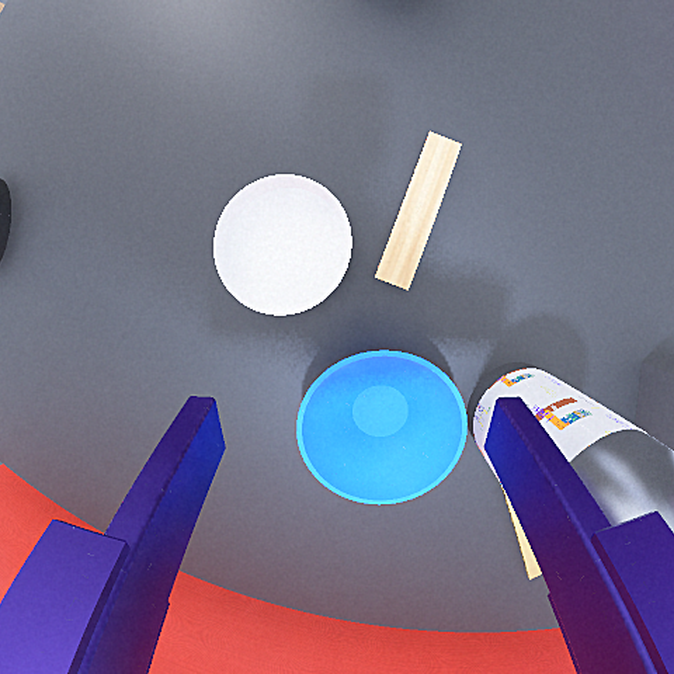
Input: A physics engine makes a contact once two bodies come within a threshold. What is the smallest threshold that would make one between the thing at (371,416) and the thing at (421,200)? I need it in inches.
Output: 1.4 inches
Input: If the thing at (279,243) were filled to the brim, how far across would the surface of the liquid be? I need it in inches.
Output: 2.7 inches
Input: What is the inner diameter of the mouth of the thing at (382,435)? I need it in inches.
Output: 3.1 inches
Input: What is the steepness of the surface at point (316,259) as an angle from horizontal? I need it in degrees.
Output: 0°
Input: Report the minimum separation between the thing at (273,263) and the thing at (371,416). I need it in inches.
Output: 1.2 inches
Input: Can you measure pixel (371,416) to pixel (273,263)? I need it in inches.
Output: 4.0 inches
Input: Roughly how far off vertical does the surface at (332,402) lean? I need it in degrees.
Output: 40°
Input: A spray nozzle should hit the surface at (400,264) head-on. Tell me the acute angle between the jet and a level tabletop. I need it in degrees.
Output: 90°
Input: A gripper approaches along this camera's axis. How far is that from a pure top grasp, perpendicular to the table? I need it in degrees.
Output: 11°
